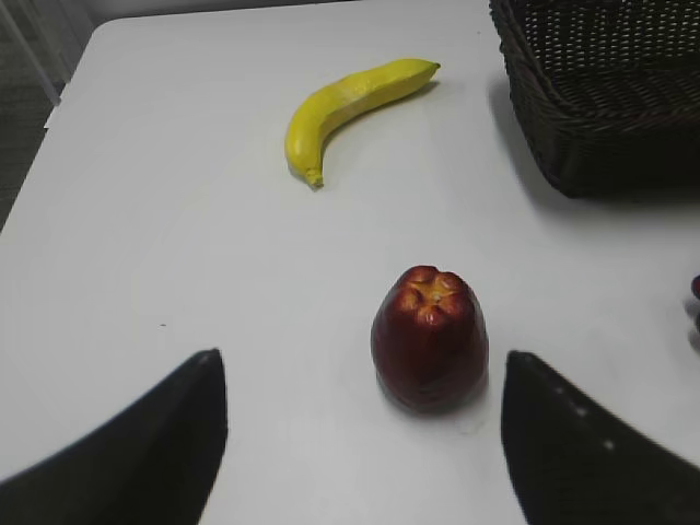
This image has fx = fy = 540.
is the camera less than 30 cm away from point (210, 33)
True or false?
false
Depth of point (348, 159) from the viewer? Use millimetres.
491 mm
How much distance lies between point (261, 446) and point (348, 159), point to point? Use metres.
0.262 m
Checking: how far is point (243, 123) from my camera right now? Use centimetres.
52.6 cm
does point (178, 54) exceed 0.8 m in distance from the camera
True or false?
false
